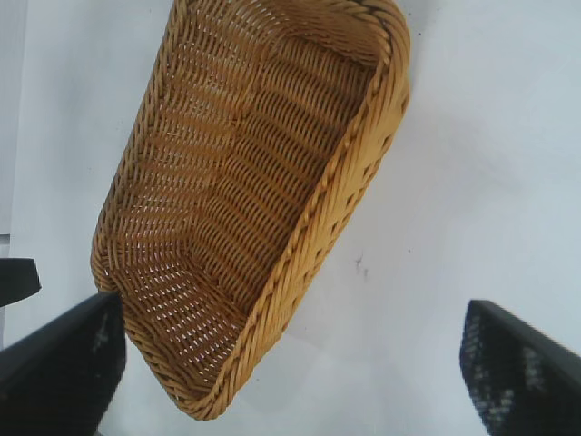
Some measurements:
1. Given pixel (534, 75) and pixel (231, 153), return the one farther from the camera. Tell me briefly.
It's pixel (231, 153).
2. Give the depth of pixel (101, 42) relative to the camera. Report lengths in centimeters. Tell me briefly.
It's 51.0 centimetres away.
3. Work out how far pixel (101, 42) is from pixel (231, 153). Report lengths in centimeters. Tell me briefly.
My estimate is 24.1 centimetres.
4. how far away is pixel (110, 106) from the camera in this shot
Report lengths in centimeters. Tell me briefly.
It's 50.0 centimetres away.
